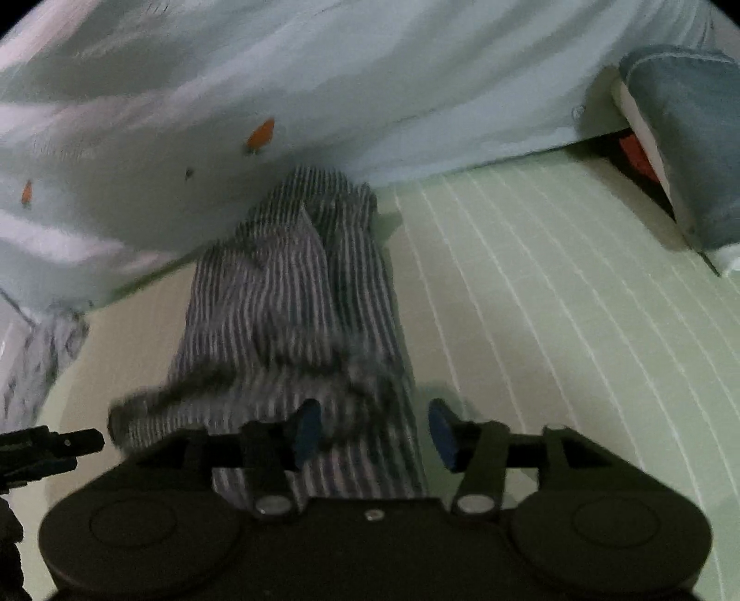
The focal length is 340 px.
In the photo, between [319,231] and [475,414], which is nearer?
[475,414]

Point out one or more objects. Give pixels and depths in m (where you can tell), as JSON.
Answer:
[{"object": "grey-and-white striped garment", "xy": [286, 287], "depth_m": 0.318}, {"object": "pale green sheet", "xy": [555, 287], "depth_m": 0.279}, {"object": "blue-covered cushion", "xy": [684, 153]}]

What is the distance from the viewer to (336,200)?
15.62 inches

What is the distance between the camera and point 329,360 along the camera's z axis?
0.261 metres

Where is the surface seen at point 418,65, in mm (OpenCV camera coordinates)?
(48, -303, 324)

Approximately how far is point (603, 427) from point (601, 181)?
348mm

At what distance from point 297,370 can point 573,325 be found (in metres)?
0.225

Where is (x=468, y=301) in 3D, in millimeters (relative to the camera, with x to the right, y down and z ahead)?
(80, -17, 297)

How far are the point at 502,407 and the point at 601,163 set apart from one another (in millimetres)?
418

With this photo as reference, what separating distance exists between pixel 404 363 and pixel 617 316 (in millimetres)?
188

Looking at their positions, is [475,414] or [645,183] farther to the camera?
[645,183]

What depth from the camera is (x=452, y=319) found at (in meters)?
0.289

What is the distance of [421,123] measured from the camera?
0.391m

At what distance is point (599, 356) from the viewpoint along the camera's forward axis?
0.223m

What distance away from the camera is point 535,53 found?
0.992ft

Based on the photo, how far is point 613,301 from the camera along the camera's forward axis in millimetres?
249

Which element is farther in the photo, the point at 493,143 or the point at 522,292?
the point at 493,143

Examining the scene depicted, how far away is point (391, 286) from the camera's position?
33.7cm
